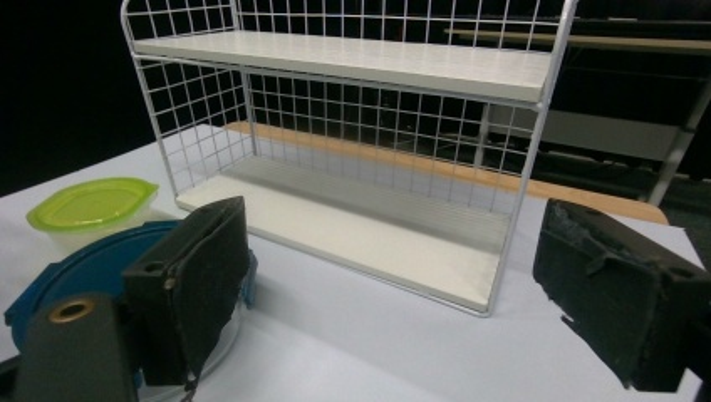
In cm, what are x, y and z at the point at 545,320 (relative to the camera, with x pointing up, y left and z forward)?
(-10.4, -16.5, 31.2)

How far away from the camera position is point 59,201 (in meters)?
0.36

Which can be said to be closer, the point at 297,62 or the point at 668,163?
the point at 297,62

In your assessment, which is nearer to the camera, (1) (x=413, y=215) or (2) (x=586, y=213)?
(2) (x=586, y=213)

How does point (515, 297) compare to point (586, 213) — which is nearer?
point (586, 213)

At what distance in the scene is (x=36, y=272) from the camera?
1.198 feet

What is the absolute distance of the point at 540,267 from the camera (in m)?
0.09

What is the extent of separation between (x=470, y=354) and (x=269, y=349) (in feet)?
0.52

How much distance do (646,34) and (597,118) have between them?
51.0 centimetres

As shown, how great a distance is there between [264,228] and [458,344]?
23.4cm

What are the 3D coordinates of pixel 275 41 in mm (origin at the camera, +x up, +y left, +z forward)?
(171, 84, 390)

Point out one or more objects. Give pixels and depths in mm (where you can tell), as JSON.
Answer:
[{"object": "yellow-green lid", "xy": [93, 205], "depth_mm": 366}, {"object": "white two-tier wire rack", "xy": [352, 126]}, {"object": "dark blue clip lid", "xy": [83, 268], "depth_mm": 269}]

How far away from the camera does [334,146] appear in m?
0.64

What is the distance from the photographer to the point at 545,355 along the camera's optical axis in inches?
11.14

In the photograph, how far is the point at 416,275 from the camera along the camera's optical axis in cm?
34.4

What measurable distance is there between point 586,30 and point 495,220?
964 mm

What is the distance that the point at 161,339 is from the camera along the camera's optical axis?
0.228ft

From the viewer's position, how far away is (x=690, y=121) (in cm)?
137.5
